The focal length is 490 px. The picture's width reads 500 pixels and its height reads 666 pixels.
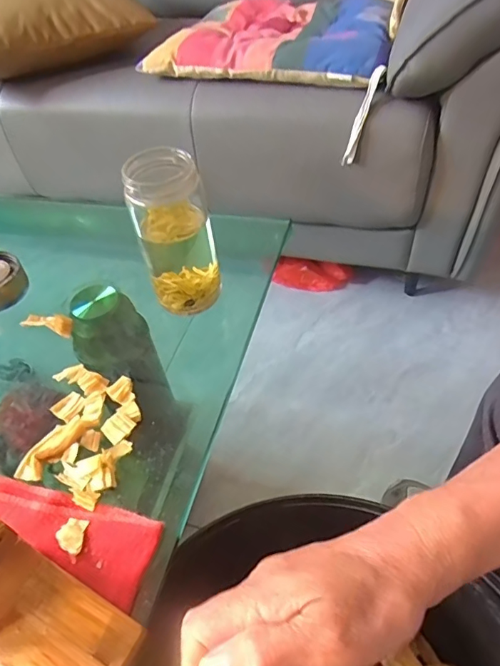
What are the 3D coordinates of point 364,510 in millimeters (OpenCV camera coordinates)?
(95, 147, 406)

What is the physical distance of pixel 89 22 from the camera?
851 mm

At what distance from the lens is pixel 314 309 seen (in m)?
1.07

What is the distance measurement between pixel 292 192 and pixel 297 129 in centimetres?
12.0

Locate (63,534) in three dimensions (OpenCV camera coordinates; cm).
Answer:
(-13.6, 14.7, 35.7)

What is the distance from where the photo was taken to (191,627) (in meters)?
0.24

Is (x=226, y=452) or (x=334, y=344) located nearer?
(x=226, y=452)

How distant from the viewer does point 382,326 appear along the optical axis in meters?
1.03

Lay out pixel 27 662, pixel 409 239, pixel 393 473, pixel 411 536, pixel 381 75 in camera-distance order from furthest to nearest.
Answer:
pixel 409 239, pixel 393 473, pixel 381 75, pixel 27 662, pixel 411 536

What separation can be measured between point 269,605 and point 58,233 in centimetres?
109.5

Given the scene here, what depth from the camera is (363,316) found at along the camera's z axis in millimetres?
1050

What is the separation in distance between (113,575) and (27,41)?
35.06 inches

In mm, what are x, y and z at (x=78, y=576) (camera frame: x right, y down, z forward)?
(-120, 171, 344)

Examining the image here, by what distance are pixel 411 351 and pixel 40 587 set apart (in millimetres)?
825

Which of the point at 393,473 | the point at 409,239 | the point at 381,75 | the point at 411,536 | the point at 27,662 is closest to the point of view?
the point at 411,536

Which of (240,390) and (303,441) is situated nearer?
(303,441)

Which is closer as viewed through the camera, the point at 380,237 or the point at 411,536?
the point at 411,536

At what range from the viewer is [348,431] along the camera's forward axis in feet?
2.92

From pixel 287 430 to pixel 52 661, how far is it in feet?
2.02

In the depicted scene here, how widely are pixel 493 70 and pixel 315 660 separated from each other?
857mm

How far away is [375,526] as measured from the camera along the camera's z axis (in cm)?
26.7

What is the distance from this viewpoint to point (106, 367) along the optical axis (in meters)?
0.57

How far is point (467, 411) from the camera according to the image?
91.0 cm
